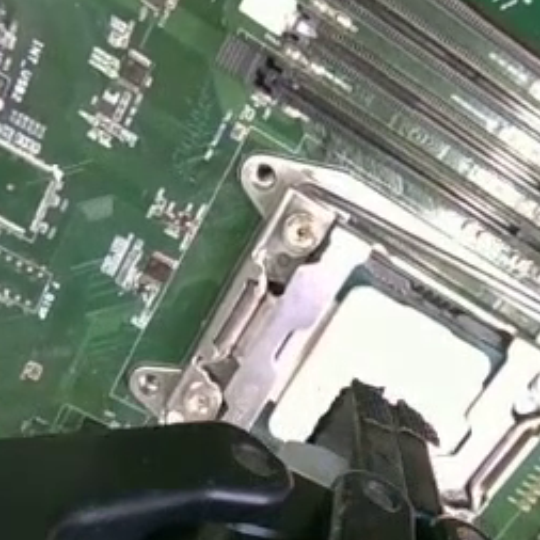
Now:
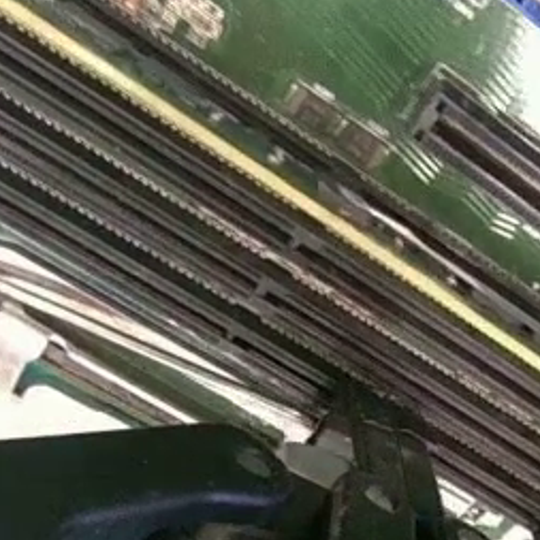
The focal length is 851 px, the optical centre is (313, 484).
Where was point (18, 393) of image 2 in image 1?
[341, 295]
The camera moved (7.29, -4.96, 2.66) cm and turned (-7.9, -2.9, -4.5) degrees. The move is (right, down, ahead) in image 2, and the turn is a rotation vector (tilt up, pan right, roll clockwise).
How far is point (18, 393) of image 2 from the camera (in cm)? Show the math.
In image 1: (341, 295)
Lens distortion: small
Without the rotation = (341, 295) rotated by (7.9, 2.9, 4.5) degrees = (407, 171)
Disparity in x = 407 - 18 = 389 px
Pixels from centre = 407 - 313 = 94 px
Depth = (focal length · move right - pixels from centre · move ahead) / disparity = (851 · 7.29 - 94 · 2.66) / 389 = (6203.79 - 250.04) / 389 = 5953.75 / 389 = 15.3 cm
